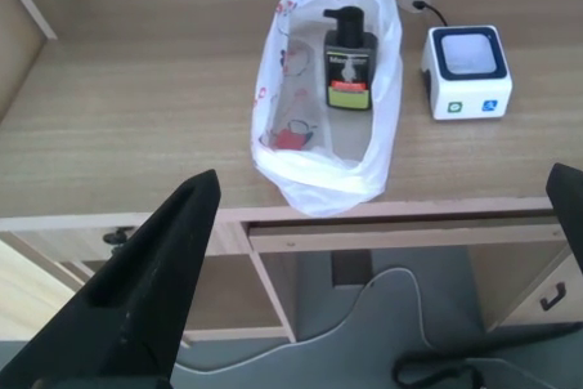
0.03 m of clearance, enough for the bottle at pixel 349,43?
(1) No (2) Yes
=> (1)
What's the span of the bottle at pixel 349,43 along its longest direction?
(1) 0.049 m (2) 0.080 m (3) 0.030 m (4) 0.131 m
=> (4)
